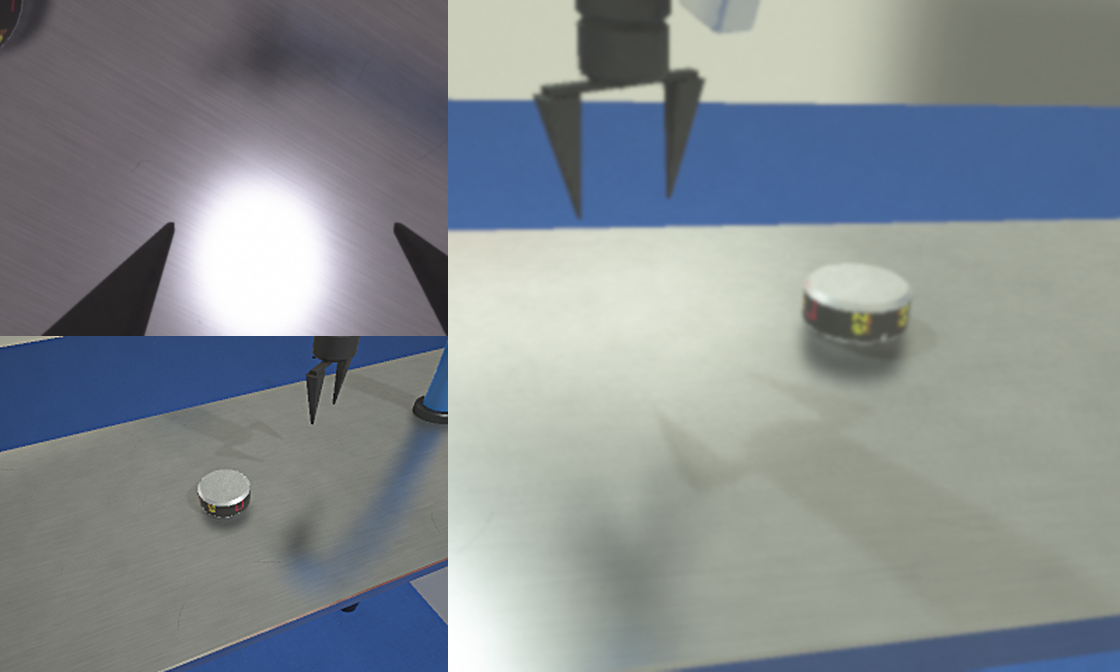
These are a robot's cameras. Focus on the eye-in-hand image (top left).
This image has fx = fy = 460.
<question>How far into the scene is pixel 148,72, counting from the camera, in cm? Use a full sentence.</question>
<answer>Pixel 148,72 has a depth from the camera of 24.2cm.</answer>
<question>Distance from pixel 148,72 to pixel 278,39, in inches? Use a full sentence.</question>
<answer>Measured in 3D, the distance from pixel 278,39 to pixel 148,72 is 2.7in.</answer>
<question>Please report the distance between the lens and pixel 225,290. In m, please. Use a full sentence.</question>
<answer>Relative to the camera, pixel 225,290 sits at a depth of 0.293m.</answer>
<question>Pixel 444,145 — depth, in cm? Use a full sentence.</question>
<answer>Along the camera's viewing axis, pixel 444,145 is 24.7cm out.</answer>
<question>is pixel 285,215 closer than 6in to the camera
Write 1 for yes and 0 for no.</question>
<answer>0</answer>
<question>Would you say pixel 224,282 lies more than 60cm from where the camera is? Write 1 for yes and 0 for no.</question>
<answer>0</answer>
